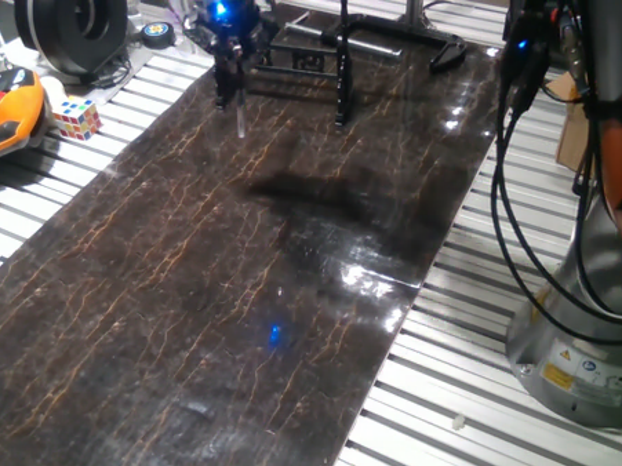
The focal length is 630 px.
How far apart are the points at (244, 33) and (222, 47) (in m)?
0.046
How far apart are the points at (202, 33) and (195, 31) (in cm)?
1.4
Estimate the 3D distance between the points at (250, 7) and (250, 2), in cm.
0.7
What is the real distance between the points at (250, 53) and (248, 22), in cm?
6.0
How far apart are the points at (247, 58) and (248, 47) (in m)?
0.025
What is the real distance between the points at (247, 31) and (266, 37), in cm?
2.8
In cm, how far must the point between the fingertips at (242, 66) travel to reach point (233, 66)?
2.0
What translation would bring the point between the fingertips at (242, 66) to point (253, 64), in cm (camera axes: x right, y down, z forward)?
1.8, 0.1, -1.6
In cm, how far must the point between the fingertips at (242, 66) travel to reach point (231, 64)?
2.6
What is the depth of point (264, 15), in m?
0.840
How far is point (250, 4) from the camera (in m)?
0.797
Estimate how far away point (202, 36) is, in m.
0.865
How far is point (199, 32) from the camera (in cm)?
85.4
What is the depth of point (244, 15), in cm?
80.0
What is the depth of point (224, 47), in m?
0.872
